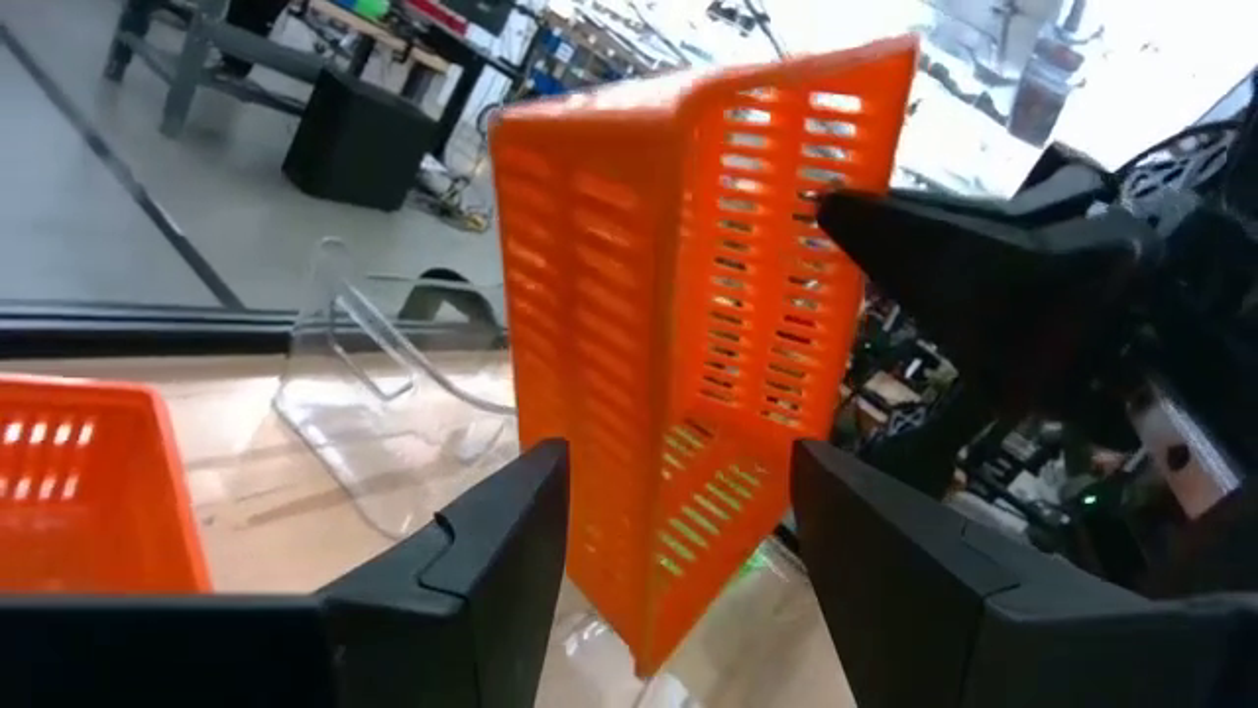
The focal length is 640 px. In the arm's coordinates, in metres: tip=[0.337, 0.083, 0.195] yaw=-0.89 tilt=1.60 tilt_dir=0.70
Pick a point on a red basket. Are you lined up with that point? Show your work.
Red basket: at (99, 528)
Spot straight below the gripper: below the image
Gap right in the image ~ -0.153 m
Gap up in the image ~ 0.135 m
Image right, in the arm's axes = (cos(yaw), sin(yaw)) = (cos(-0.89), sin(-0.89)) = (0.629, -0.777)
Image up, in the arm's axes = (-sin(yaw), cos(yaw)) = (0.777, 0.629)
Move = gap right * image right + gap up * image up = -0.153 * (0.629, -0.777) + 0.135 * (0.777, 0.629) = (0.009, 0.204) m
Goal = tip + move = (0.337, 0.083) + (0.009, 0.204) = (0.346, 0.287) m
Distance to move = sqrt(0.009**2 + 0.204**2) = 0.204 m
Lined up (within 0.02 m)? 0.204 >= 0.02, so no
